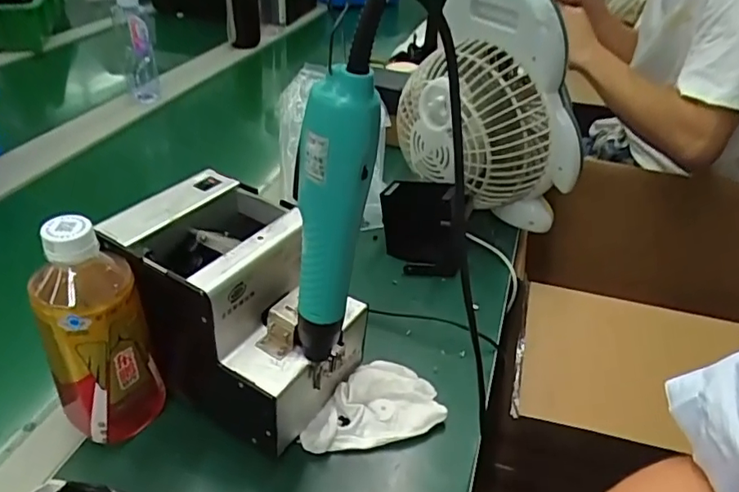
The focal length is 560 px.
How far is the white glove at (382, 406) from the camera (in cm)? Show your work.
Edge pixels: (301, 445), (445, 406)
Real size ≈ 12.7 cm
Size in the image = √((445 − 301)² + (445 − 406)²) = 149 px
Depth = focal length × real size ÷ size in the image = 560 × 12.7 ÷ 149 = 47.7 cm
